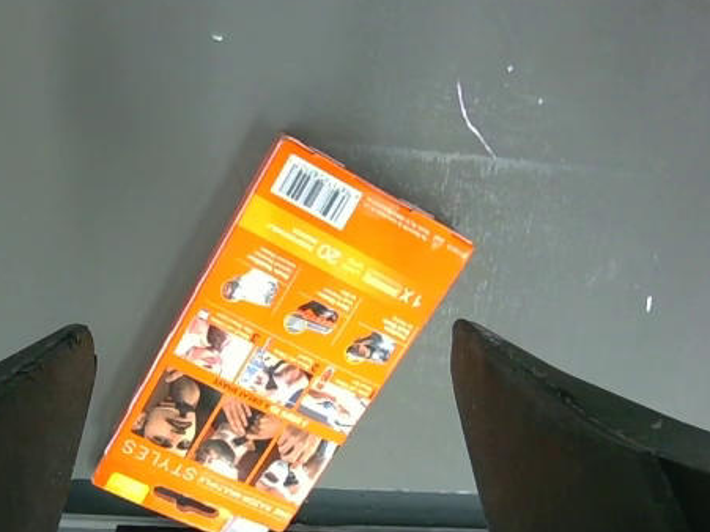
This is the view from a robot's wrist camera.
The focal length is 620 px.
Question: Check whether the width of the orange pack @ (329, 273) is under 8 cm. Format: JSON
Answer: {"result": false}

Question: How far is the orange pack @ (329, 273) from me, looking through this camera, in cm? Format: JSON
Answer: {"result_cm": 27.0}

